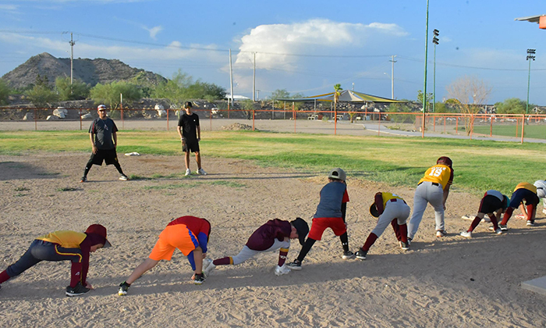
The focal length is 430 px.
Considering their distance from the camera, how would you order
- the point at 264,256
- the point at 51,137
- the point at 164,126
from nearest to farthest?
the point at 264,256
the point at 51,137
the point at 164,126

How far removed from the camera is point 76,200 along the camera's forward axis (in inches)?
313

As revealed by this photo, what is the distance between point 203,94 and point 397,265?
7200 cm

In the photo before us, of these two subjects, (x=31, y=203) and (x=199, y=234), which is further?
(x=31, y=203)

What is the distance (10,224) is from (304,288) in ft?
15.0

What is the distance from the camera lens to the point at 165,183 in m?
9.74

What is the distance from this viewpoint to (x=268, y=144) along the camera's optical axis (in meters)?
21.2

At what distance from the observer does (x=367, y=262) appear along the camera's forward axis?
16.1ft

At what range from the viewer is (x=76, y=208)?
23.9 ft

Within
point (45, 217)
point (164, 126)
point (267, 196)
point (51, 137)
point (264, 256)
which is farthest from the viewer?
point (164, 126)

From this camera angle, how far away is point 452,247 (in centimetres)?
546

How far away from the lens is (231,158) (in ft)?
49.2

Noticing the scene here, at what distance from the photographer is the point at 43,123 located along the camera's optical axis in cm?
4012

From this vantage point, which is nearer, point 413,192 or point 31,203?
point 31,203

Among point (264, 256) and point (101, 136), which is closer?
point (264, 256)

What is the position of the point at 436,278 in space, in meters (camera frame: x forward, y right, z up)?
(4.42, 1.66, -1.16)

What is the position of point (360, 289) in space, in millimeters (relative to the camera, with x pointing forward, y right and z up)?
(4129, 833, -1189)

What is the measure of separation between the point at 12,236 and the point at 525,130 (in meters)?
43.4

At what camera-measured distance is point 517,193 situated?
621cm

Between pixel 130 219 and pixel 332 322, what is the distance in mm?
4131

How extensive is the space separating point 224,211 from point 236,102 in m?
66.1

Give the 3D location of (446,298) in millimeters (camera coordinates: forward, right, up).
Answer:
(3939, 1572, -1219)

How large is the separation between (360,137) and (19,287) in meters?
25.8
